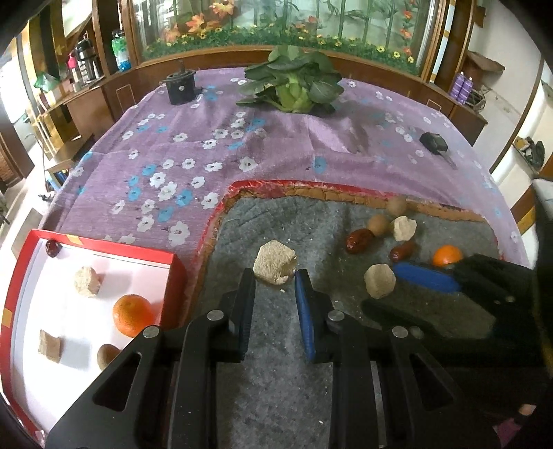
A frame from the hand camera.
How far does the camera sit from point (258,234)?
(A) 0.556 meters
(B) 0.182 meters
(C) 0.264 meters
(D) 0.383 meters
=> (B)
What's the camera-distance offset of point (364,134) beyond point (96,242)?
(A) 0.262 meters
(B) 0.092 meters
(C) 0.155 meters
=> (C)
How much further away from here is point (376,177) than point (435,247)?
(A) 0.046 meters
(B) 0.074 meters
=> (A)
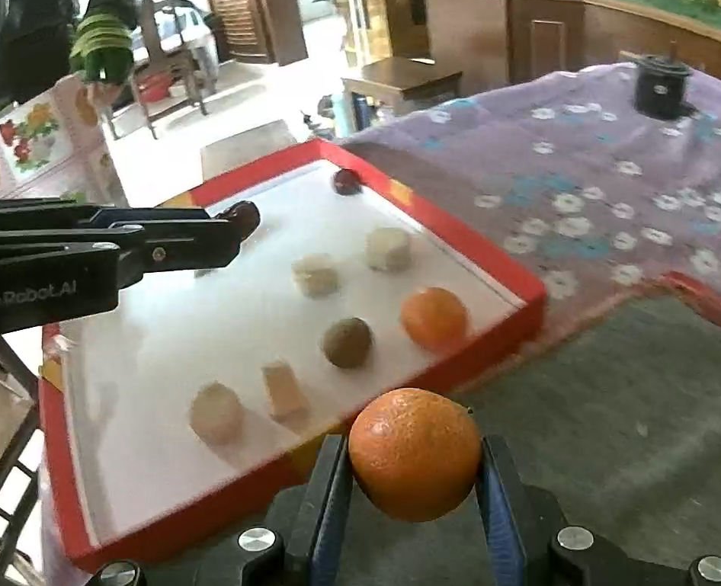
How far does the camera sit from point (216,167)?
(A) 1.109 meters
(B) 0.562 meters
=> (A)
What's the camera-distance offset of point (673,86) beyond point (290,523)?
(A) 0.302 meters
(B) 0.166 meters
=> (A)
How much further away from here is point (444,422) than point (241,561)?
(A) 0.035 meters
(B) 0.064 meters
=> (A)
